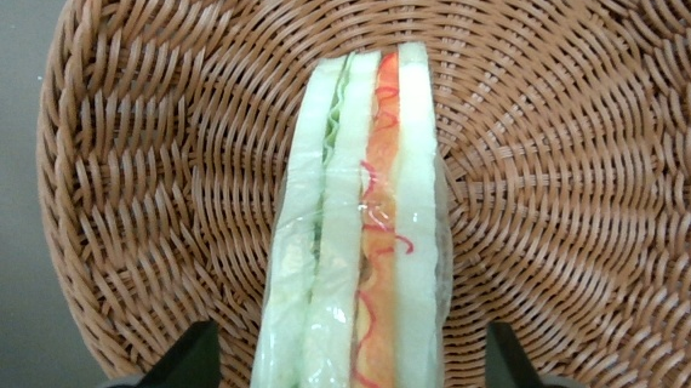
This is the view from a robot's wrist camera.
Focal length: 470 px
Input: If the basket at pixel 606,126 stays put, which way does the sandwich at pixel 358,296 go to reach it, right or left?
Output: Right.
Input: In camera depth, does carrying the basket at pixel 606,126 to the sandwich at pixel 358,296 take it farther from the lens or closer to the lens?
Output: Closer.
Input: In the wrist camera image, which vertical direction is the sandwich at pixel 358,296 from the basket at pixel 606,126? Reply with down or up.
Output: Down.
